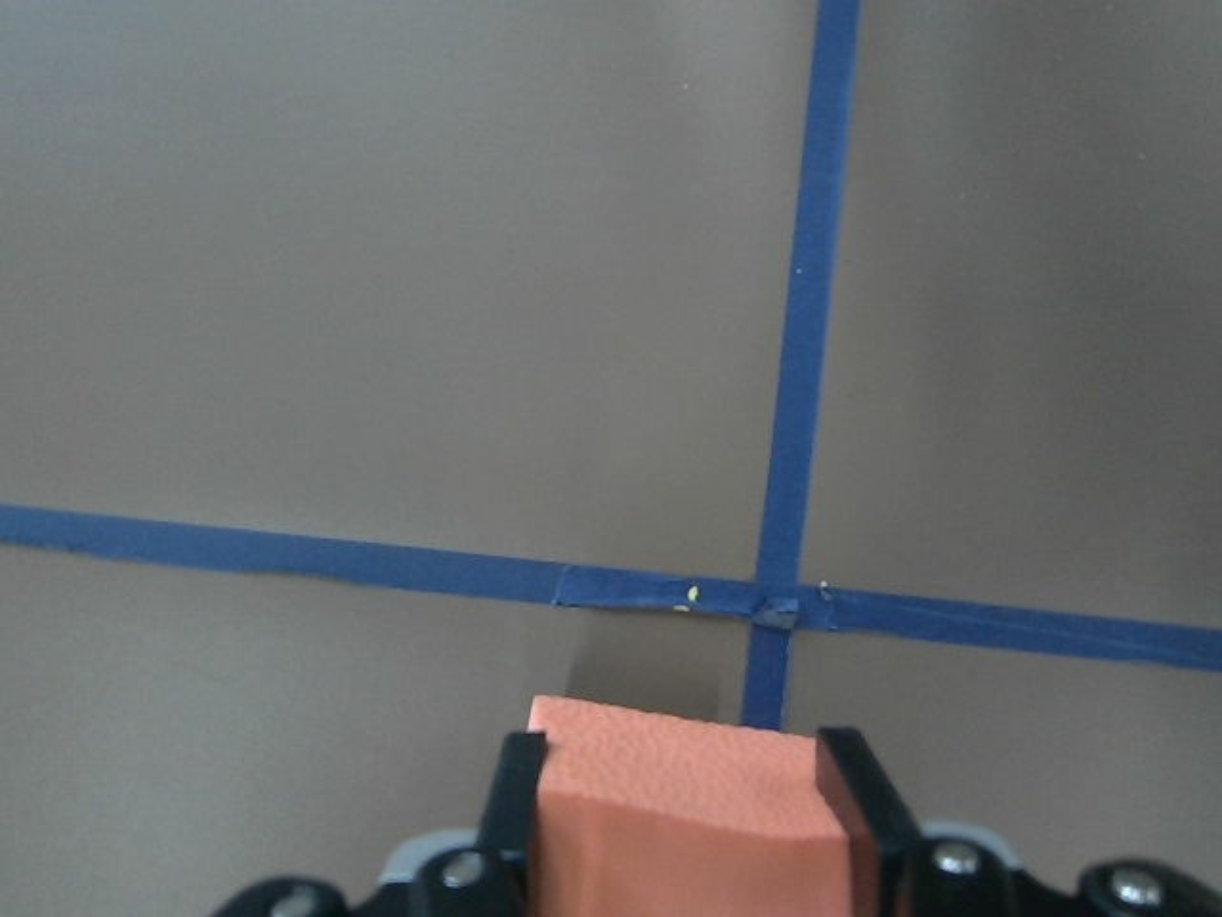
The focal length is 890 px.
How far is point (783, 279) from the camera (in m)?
0.205
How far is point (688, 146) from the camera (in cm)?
20.6
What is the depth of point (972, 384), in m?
0.204
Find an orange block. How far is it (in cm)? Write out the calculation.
Pixel: (673, 816)
Edge pixels: (539, 807), (827, 807)
Apparent size = 827 - 539 = 288 px
Real size: about 4.4 cm
Distance = focal length * real size / apparent size = 890 * 4.4 / 288 = 13.6 cm
